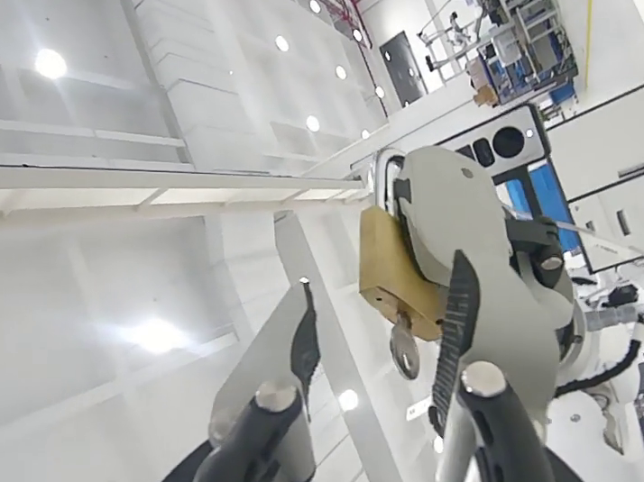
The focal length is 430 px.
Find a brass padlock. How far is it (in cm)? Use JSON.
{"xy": [395, 273], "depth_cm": 17.4}
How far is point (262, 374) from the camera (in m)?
0.12
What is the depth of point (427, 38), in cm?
675.1
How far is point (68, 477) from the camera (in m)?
2.54
